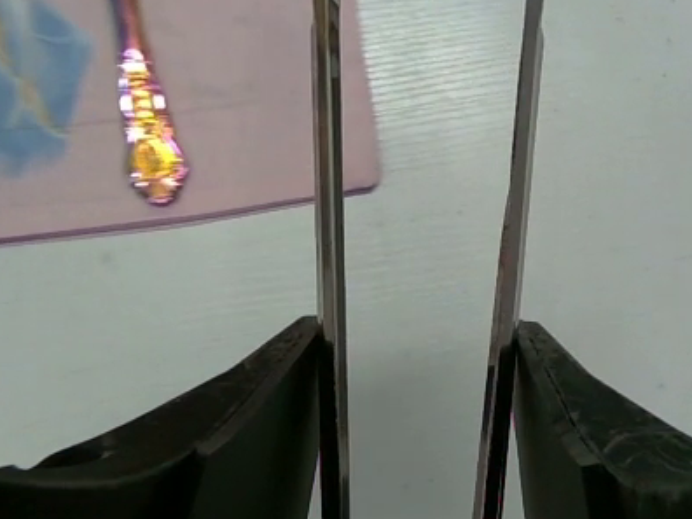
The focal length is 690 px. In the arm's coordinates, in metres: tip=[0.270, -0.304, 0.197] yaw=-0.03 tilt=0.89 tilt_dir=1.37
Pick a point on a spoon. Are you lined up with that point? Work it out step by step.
Spoon: at (133, 95)
Spot straight below the gripper: (358, 290)
Offset right in the image ~ -0.101 m
Offset up in the image ~ 0.088 m
Image right, in the arm's axes = (cos(yaw), sin(yaw)) = (cos(-0.03), sin(-0.03)) = (1.000, -0.030)
Image up, in the arm's axes = (-sin(yaw), cos(yaw)) = (0.030, 1.000)
Move = offset right * image right + offset up * image up = -0.101 * (1.000, -0.030) + 0.088 * (0.030, 1.000) = (-0.098, 0.091) m
New position = tip + move = (0.270, -0.304) + (-0.098, 0.091) = (0.172, -0.213) m
Length of the move = sqrt((-0.098)**2 + 0.091**2) = 0.134 m
Lined up (within 0.02 m)? 0.134 >= 0.02, so no
